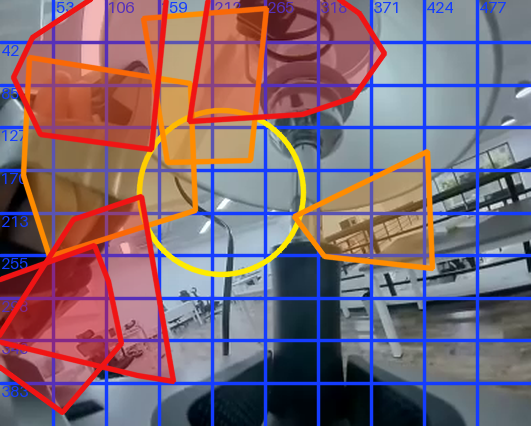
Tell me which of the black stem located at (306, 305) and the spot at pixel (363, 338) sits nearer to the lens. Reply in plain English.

The black stem located at (306, 305).

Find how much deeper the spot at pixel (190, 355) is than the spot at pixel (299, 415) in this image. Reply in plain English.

3175 millimeters farther.

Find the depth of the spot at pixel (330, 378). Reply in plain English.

68 millimeters or so.

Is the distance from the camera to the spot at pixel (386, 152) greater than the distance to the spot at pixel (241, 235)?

No.

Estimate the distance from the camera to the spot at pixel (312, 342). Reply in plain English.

I'd estimate 73 millimeters.

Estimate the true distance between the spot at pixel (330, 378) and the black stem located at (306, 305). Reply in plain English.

Roughly 36 millimeters in a straight line.

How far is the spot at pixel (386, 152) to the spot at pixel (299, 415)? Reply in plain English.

Just about 173 millimeters.

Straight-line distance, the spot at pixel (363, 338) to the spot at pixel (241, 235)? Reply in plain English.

That's roughly 3837 millimeters.

